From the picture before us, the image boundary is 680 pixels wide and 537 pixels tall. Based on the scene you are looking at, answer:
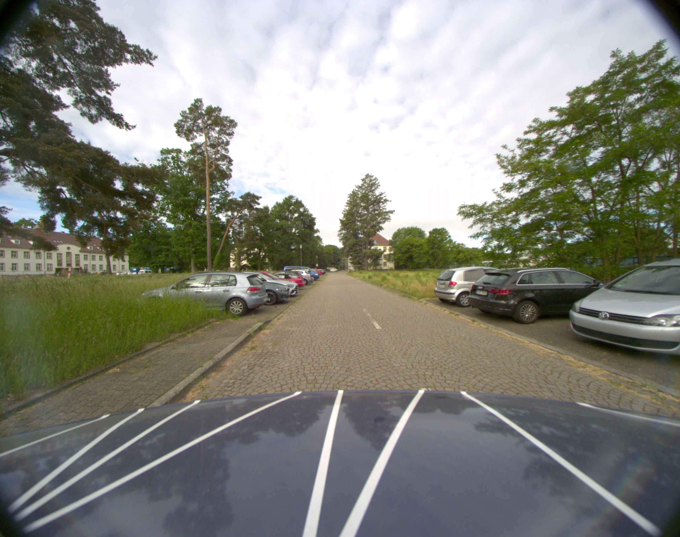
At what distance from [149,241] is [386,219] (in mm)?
64959

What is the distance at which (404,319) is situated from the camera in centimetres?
762

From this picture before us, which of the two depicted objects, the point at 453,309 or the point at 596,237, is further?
the point at 596,237

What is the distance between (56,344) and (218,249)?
55.0 m

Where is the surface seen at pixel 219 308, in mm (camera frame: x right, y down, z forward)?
(-3889, 1199, 7636)

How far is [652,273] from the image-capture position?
476 centimetres

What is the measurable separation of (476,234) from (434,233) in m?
53.1

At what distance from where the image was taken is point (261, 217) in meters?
57.3

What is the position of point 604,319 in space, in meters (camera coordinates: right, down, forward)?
(4.59, 0.84, 4.17)

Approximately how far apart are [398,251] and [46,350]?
79796 millimetres

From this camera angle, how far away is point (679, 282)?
4.79 metres

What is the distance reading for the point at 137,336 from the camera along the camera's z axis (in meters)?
4.53

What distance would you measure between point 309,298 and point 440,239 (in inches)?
2199

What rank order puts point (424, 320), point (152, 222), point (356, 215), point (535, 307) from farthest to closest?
1. point (356, 215)
2. point (152, 222)
3. point (424, 320)
4. point (535, 307)

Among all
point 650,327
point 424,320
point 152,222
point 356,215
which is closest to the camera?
point 650,327

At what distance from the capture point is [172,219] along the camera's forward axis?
162ft

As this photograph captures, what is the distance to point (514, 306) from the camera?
20.2 ft

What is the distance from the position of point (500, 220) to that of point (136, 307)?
1432 centimetres

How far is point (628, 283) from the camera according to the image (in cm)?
484

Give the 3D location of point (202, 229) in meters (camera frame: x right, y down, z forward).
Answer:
(-31.48, -9.37, 54.03)

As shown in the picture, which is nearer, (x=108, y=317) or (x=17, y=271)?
(x=108, y=317)

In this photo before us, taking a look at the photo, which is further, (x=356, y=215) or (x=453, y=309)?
(x=356, y=215)

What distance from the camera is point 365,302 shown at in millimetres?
10938
